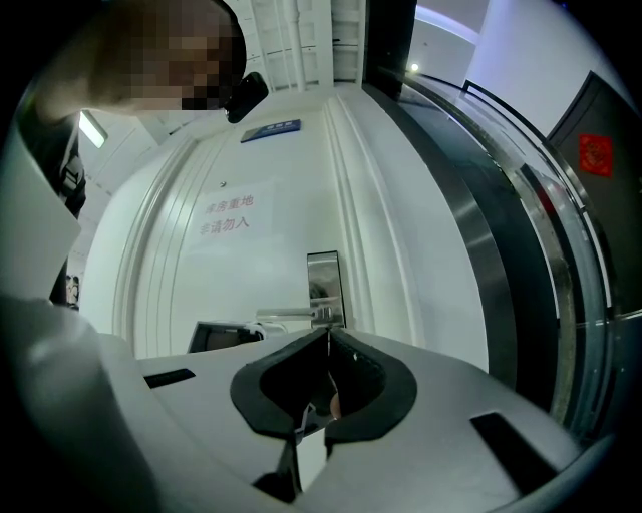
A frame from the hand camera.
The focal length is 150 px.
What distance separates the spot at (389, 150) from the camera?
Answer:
41.7 cm
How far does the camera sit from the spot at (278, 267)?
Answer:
34.0 cm
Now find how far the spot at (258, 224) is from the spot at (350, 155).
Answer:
33.1 cm
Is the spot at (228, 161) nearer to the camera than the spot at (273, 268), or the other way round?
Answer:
The spot at (273, 268)
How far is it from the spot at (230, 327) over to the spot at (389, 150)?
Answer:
59.5 cm
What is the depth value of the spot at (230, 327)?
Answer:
14.0 cm
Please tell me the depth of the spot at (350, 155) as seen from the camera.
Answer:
39.6 cm
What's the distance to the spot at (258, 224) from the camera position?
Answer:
38.6 cm
